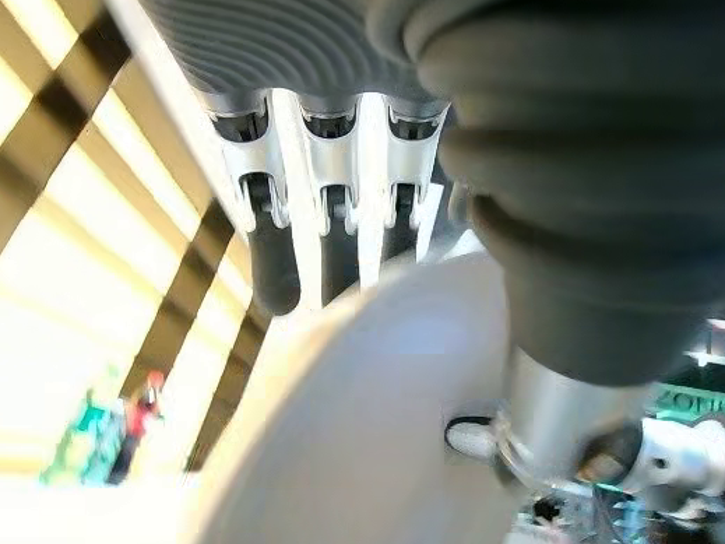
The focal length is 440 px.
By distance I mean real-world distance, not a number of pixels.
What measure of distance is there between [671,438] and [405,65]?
295 millimetres

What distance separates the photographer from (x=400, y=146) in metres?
0.13

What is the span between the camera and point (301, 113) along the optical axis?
13.6 centimetres

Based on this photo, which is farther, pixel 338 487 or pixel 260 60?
pixel 338 487

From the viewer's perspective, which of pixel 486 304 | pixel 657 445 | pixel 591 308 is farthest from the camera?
pixel 657 445

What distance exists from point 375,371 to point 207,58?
0.09 m

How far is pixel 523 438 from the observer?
0.10m

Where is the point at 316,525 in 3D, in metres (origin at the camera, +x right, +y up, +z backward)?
(-0.014, -0.075, -0.124)

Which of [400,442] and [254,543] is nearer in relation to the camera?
[254,543]

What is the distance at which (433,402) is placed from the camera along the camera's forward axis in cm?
15.4

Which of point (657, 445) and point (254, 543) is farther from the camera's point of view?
point (657, 445)

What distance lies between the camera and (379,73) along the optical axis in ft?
0.29

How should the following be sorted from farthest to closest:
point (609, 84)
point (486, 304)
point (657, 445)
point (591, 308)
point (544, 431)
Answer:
point (657, 445) > point (486, 304) > point (544, 431) > point (591, 308) > point (609, 84)

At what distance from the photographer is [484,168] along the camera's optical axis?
0.06 meters

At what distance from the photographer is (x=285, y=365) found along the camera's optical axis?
0.10m

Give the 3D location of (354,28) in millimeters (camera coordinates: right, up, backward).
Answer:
(-1, 39, -75)

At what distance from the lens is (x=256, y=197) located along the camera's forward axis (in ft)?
0.48

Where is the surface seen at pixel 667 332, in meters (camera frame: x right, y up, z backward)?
(0.046, -0.009, -0.066)

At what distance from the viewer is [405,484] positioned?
156 millimetres

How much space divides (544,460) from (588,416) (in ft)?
0.08

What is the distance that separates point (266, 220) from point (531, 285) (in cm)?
10.0

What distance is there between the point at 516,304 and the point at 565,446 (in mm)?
45

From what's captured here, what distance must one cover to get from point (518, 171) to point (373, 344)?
0.07 m
